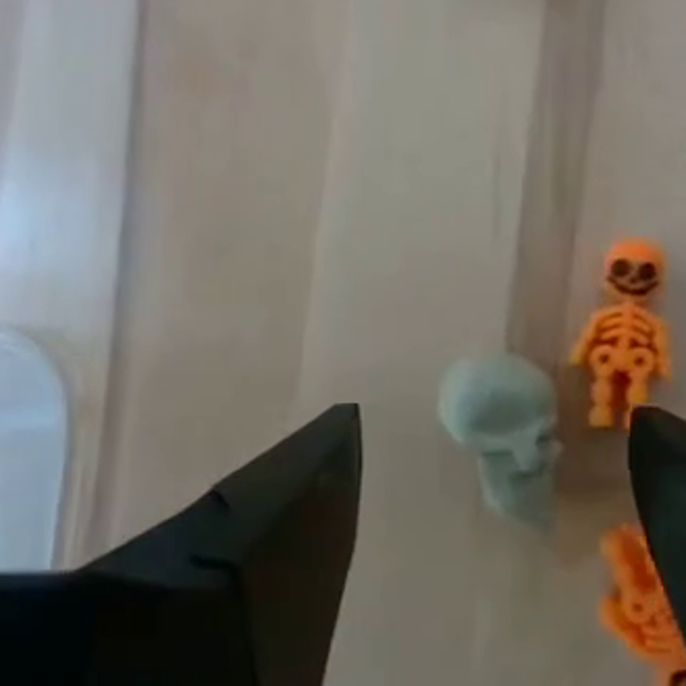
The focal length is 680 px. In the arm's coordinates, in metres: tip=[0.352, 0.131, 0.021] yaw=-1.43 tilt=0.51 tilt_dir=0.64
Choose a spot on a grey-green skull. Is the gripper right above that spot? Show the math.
Grey-green skull: at (508, 437)
Going straight down, the gripper lands at: (510, 430)
Error right in the picture ≈ 0.000 m
Error up in the picture ≈ -0.001 m
Picture right, in the arm's axes = (cos(yaw), sin(yaw)) = (cos(-1.43), sin(-1.43)) = (0.140, -0.990)
Picture up, in the arm's axes = (-sin(yaw), cos(yaw)) = (0.990, 0.140)
Move = error right * picture right + error up * picture up = 0.000 * (0.140, -0.990) + (-0.001) * (0.990, 0.140) = (-0.001, 0.000) m
New position = tip + move = (0.352, 0.131) + (-0.001, 0.000) = (0.351, 0.131) m
Length of the move = sqrt((-0.001)^2 + 0.000^2) = 0.001 m
Lined up (within 0.02 m)? 0.001 < 0.02, so yes
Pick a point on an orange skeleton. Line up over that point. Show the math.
Orange skeleton: at (622, 333)
Going straight down, the gripper lands at: (510, 430)
Error right in the picture ≈ 0.021 m
Error up in the picture ≈ 0.017 m
Picture right, in the arm's axes = (cos(yaw), sin(yaw)) = (cos(-1.43), sin(-1.43)) = (0.140, -0.990)
Picture up, in the arm's axes = (-sin(yaw), cos(yaw)) = (0.990, 0.140)
Move = error right * picture right + error up * picture up = 0.021 * (0.140, -0.990) + 0.017 * (0.990, 0.140) = (0.020, -0.018) m
New position = tip + move = (0.352, 0.131) + (0.020, -0.018) = (0.372, 0.113) m
Length of the move = sqrt(0.020^2 + (-0.018)^2) = 0.027 m
Lined up to begin with (within 0.02 m)? 0.027 >= 0.02, so no
